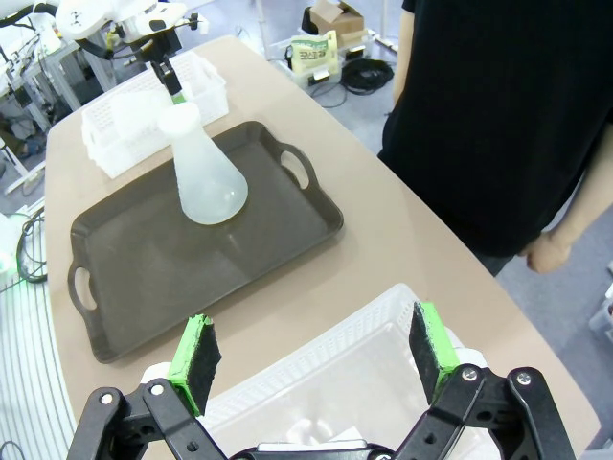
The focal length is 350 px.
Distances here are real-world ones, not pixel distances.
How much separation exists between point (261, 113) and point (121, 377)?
0.52 meters

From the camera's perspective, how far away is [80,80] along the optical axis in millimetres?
2297

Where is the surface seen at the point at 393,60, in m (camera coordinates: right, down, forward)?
(0.604, -1.243, 2.193)

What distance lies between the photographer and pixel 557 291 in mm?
1241

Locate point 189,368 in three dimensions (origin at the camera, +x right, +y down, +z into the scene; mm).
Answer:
(-38, 43, 102)

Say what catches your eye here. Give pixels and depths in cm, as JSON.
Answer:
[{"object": "black shirt", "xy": [499, 115], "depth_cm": 37.9}, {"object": "dark brown tray", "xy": [145, 277], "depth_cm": 46.4}]

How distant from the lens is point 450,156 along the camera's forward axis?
1.585 feet

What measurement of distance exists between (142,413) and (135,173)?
59.7 cm

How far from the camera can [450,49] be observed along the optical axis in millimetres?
380

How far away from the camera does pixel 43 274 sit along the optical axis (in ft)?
2.17

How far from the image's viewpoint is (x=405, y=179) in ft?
1.98

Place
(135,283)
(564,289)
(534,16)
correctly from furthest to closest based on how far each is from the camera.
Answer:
(564,289) → (135,283) → (534,16)

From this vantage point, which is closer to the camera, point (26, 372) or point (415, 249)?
point (415, 249)

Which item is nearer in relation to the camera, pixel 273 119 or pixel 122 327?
pixel 122 327

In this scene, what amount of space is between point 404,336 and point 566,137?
32.8 cm

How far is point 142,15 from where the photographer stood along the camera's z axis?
0.45 metres

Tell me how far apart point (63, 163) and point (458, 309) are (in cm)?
83.2

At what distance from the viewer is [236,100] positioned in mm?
671
